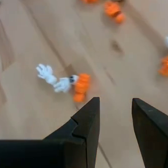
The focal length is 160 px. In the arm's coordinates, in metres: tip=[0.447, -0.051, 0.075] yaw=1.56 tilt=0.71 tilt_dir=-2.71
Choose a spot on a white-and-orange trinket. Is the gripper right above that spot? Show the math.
White-and-orange trinket: pixel (67, 83)
Spot straight below the gripper: (137, 113)
Error right in the image ≈ -0.080 m
Error up in the image ≈ 0.037 m
Image right, in the arm's axes = (cos(yaw), sin(yaw)) = (cos(1.56), sin(1.56)) = (0.011, 1.000)
Image up, in the arm's axes = (-sin(yaw), cos(yaw)) = (-1.000, 0.011)
Move = error right × image right + error up × image up = -0.080 × (0.011, 1.000) + 0.037 × (-1.000, 0.011) = (-0.038, -0.080) m
Target = tip + move = (0.447, -0.051) + (-0.038, -0.080) = (0.409, -0.131) m
Distance to move = √((-0.038)² + (-0.080)²) = 0.089 m
Lined up (within 0.02 m)? 0.089 ≥ 0.02, so no
